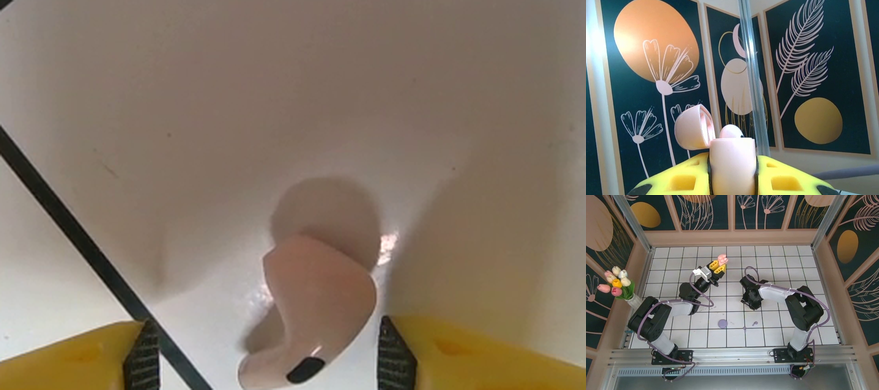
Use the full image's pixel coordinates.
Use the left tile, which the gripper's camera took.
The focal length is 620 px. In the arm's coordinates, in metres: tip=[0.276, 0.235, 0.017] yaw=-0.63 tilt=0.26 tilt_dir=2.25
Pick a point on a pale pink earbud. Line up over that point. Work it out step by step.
Pale pink earbud: at (309, 312)
Going straight down, the gripper lands at: (267, 350)
Error right in the picture ≈ 0.006 m
Error up in the picture ≈ 0.009 m
Picture right, in the arm's axes = (cos(yaw), sin(yaw)) = (cos(-0.63), sin(-0.63)) = (0.808, -0.589)
Picture up, in the arm's axes = (-sin(yaw), cos(yaw)) = (0.589, 0.808)
Move = error right * picture right + error up * picture up = 0.006 * (0.808, -0.589) + 0.009 * (0.589, 0.808) = (0.010, 0.004) m
Goal = tip + move = (0.276, 0.235) + (0.010, 0.004) = (0.286, 0.239) m
Length of the move = sqrt(0.010^2 + 0.004^2) = 0.011 m
Lined up already (within 0.02 m)? 0.011 < 0.02, so yes
